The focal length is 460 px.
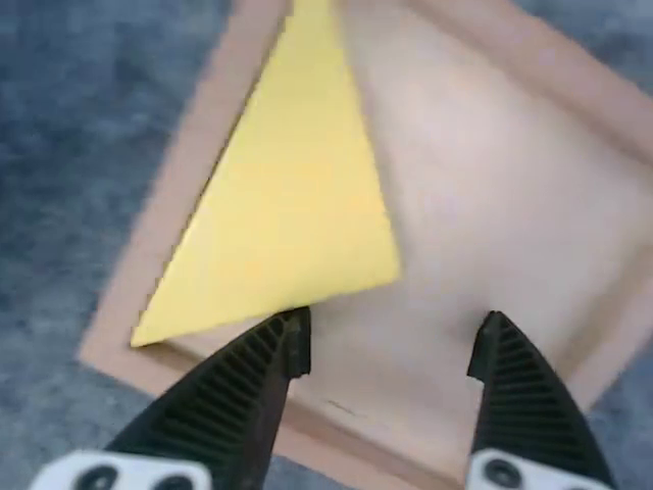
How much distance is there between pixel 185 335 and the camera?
0.413ft

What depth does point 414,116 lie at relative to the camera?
10.9 centimetres

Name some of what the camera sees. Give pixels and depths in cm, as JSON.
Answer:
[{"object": "tray floor", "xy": [490, 195], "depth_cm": 11.5}, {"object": "yellow triangle", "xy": [291, 204], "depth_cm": 11.4}]

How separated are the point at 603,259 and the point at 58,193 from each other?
138 millimetres

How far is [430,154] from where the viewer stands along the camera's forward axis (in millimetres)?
112

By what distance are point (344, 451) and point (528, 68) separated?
0.361 ft

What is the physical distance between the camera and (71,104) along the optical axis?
107mm

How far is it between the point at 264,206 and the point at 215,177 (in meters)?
0.01

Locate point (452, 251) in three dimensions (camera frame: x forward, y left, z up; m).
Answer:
(0.119, -0.034, -0.003)

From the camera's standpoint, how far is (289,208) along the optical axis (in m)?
0.12

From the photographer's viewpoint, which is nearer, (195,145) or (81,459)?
(81,459)

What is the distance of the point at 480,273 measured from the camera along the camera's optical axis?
4.74 inches

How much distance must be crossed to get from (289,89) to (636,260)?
0.325ft

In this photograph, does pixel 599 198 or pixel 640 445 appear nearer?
pixel 599 198

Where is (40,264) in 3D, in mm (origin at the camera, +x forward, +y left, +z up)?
(118, 71, -6)

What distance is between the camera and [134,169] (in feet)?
0.37

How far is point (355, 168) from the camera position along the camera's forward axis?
0.367 ft

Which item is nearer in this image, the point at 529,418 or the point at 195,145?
the point at 529,418
